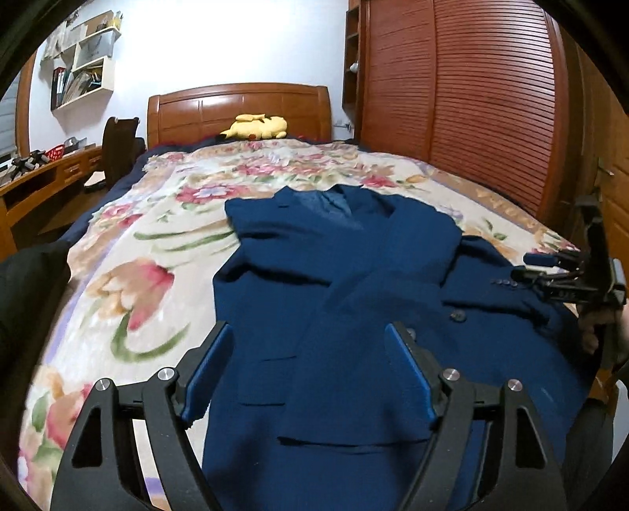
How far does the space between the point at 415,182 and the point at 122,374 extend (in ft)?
2.898

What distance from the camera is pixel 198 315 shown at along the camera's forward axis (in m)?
0.237

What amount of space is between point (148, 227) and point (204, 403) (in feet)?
1.510

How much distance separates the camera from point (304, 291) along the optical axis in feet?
0.870

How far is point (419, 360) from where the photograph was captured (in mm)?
79

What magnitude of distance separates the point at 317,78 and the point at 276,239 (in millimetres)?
1950

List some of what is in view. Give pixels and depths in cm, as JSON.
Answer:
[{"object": "flowered bedspread", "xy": [130, 252], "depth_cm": 33.3}, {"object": "navy jacket", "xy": [346, 275], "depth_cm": 26.9}, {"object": "yellow plush", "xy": [256, 127], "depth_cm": 141.0}, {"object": "headboard", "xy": [240, 106], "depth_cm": 144.4}]

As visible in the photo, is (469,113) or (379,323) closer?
(379,323)

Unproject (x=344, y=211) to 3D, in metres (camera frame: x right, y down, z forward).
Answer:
(0.073, -0.107, 0.475)

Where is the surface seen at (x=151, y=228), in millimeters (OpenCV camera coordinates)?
(-312, -73, 407)

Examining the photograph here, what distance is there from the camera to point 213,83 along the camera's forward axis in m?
1.330

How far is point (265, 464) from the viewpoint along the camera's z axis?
0.365ft

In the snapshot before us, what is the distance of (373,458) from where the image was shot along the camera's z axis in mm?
116

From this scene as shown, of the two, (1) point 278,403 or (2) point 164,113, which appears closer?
(1) point 278,403

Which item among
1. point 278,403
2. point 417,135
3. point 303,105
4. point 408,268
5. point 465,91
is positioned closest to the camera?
point 278,403

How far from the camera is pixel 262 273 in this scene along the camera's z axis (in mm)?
286

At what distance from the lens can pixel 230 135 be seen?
135.2 centimetres

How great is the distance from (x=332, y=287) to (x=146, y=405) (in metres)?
0.216
